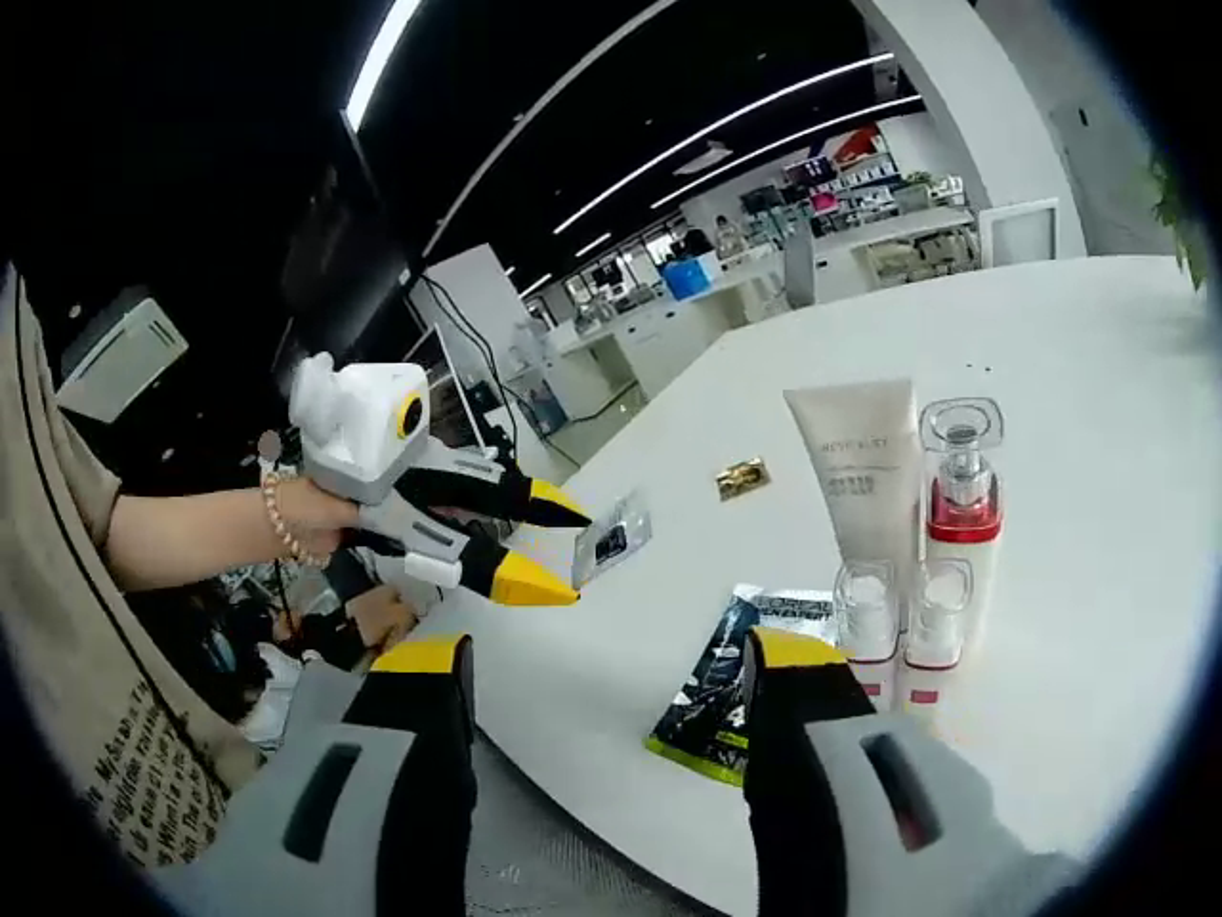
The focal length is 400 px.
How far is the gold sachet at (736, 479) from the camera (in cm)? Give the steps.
Real size ≈ 6.6 cm
Endpoints: (716, 488), (766, 468)
Size in the image = √((766 - 716)² + (488 - 468)²) = 54 px
Depth = focal length · real size / size in the image = 400 · 6.6 / 54 = 48.9 cm
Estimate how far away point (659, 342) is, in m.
2.84
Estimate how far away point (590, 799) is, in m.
0.20
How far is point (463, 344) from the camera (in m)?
4.04
